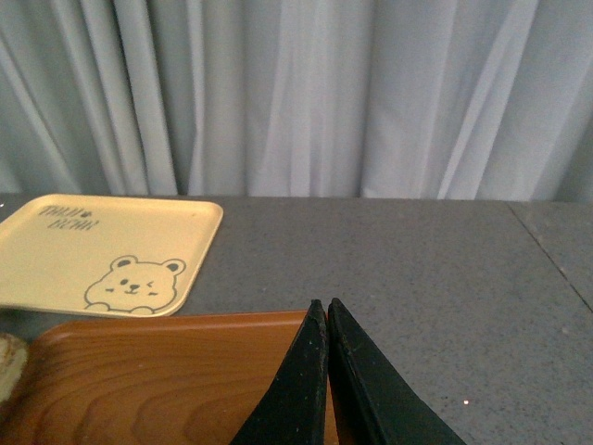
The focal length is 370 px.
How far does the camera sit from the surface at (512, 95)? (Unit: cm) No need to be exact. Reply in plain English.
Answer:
The depth is 49 centimetres.
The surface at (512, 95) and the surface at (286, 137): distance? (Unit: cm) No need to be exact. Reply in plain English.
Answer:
That's roughly 31 centimetres.
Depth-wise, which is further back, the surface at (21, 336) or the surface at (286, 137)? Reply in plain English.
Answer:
The surface at (286, 137) lies farther out.
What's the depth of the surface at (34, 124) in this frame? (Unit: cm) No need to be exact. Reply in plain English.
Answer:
That's 54 centimetres.
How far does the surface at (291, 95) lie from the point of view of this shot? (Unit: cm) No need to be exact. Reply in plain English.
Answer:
50 centimetres, roughly.
